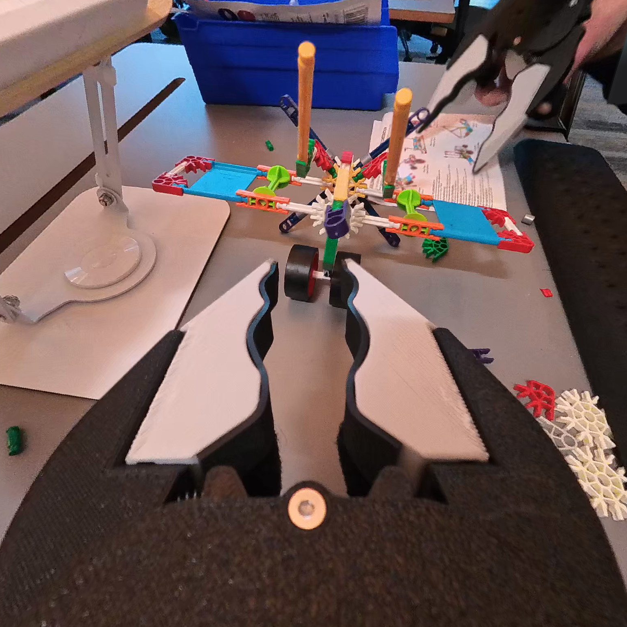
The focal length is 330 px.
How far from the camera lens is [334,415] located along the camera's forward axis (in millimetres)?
222

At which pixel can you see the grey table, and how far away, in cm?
[474, 313], 26.9 cm

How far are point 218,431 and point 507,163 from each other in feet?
1.527

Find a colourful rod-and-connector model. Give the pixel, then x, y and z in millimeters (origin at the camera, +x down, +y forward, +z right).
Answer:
[341,195], at (-54, 147, 13)

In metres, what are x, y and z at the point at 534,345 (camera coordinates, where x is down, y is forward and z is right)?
(0.023, 0.253, 0.170)

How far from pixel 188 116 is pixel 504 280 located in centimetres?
46.5

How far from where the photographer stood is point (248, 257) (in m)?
0.303

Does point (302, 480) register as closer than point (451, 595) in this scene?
No

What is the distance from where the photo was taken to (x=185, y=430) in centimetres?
6.8

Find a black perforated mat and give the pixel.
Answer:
[622, 288]

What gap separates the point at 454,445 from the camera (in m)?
0.065

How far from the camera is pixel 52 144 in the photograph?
0.412 m

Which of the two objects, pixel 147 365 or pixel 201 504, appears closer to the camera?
pixel 201 504

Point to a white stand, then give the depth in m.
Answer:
[85,279], 0.271 m

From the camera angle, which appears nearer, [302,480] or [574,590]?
[574,590]

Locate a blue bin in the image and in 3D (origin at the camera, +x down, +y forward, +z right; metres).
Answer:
(288, 68), at (-0.332, 0.426, -0.033)

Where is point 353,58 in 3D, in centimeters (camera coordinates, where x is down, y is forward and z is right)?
(-33.2, 40.9, 5.2)

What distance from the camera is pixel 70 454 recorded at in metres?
0.064

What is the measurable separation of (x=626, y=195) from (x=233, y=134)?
0.459 metres

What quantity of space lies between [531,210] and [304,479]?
1.133ft

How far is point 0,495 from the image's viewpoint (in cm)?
19.5

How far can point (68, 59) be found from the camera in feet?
0.571
